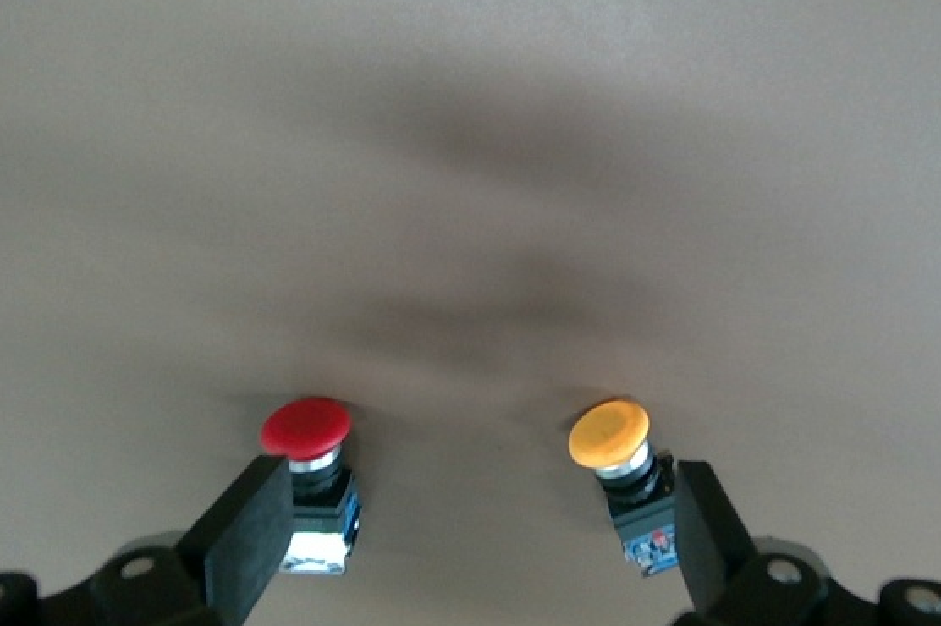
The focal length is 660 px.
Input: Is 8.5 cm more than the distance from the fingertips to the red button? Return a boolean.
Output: false
